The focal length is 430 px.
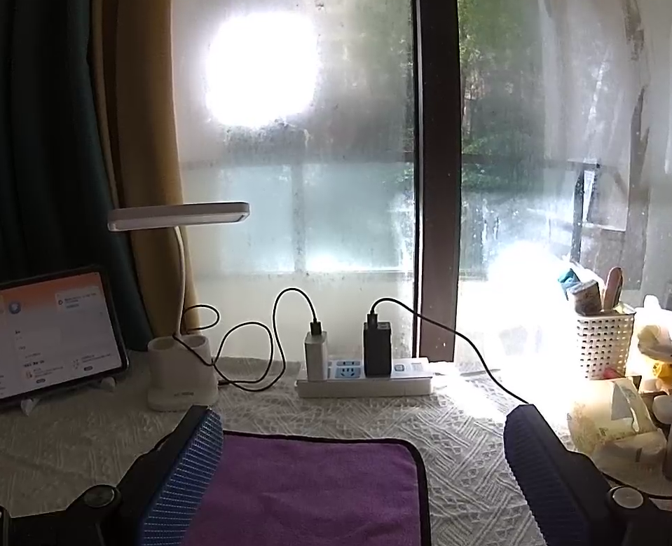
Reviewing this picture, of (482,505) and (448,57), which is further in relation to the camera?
(448,57)

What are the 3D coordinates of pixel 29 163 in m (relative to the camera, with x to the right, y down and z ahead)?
(-0.532, -0.192, 0.589)

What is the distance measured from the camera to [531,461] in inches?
3.45

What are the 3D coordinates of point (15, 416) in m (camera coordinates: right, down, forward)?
(-0.463, 0.196, 0.464)

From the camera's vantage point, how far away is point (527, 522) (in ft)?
1.023

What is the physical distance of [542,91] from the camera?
2.155ft

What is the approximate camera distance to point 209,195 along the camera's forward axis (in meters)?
0.762

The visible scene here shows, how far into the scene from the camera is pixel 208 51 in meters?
0.697

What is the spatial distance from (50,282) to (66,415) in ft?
0.681

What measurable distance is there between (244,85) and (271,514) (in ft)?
2.207

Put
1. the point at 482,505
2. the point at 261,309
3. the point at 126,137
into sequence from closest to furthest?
the point at 482,505 → the point at 126,137 → the point at 261,309

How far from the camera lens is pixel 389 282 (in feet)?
2.577

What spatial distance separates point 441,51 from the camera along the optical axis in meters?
0.634

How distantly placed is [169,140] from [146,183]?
0.072 meters

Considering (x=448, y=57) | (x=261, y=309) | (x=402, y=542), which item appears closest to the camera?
(x=402, y=542)

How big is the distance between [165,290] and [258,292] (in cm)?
19.8

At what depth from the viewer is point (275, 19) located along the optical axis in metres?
0.680

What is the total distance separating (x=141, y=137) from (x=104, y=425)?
0.405m

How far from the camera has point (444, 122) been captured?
661 millimetres

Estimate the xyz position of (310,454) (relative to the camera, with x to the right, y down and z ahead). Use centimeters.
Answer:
(-3.0, 19.7, 44.1)

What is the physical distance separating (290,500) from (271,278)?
0.480 m

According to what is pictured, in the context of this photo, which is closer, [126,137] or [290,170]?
[126,137]

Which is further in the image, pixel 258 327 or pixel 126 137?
pixel 258 327
